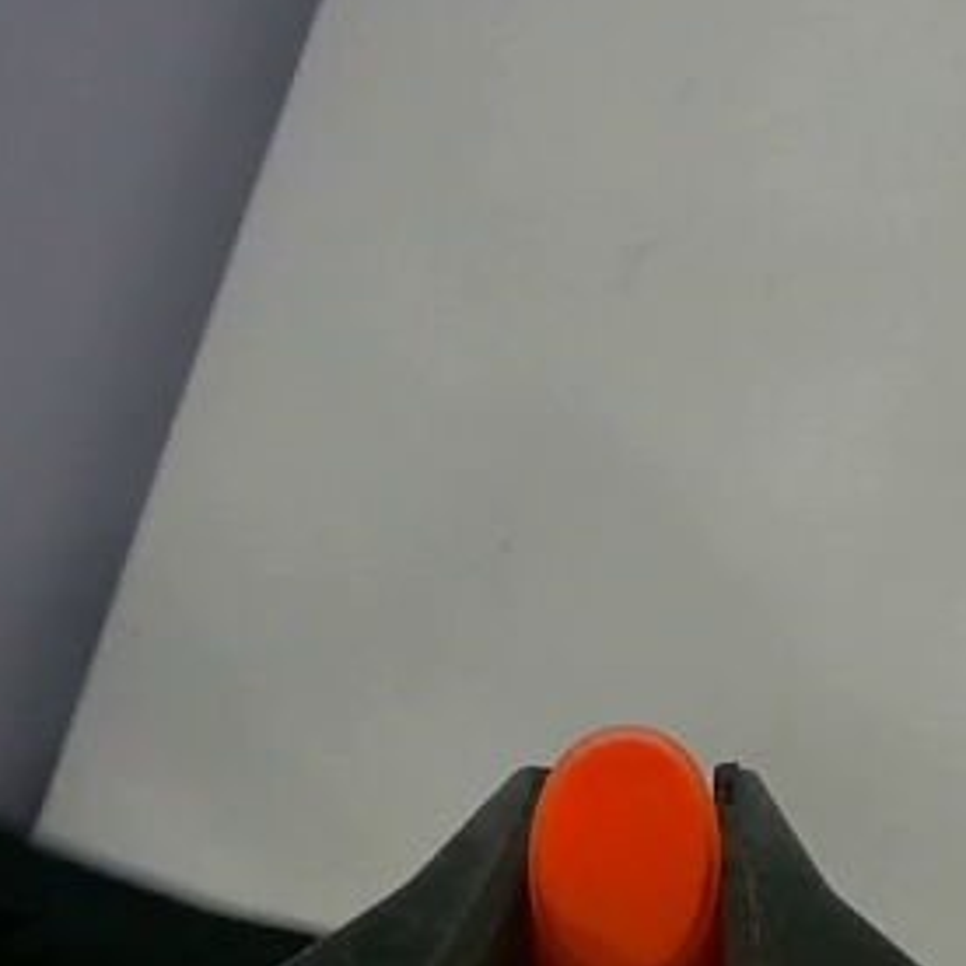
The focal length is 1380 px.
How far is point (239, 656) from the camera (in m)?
0.572
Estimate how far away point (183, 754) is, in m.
0.587
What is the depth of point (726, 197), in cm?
42.2
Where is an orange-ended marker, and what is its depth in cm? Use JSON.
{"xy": [624, 862], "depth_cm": 10.9}
